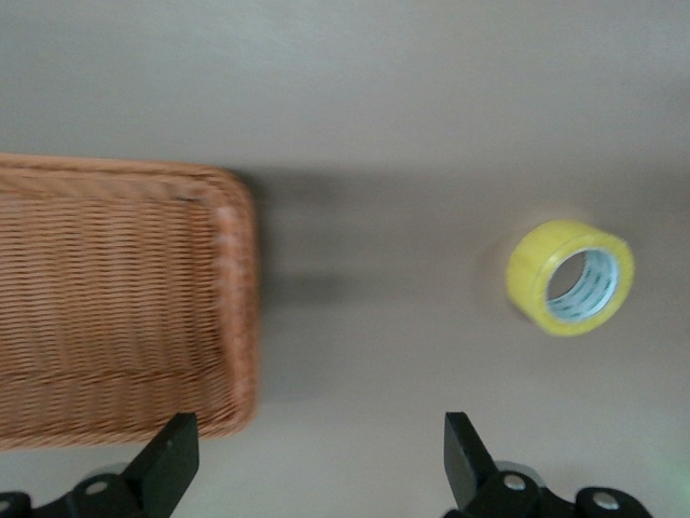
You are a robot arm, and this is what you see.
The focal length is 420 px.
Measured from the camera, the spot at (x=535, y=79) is 37.2 cm away.
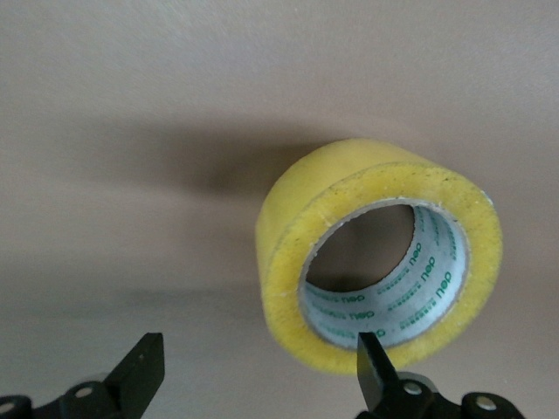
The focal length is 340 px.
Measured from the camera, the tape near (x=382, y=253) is 20.2 cm away.
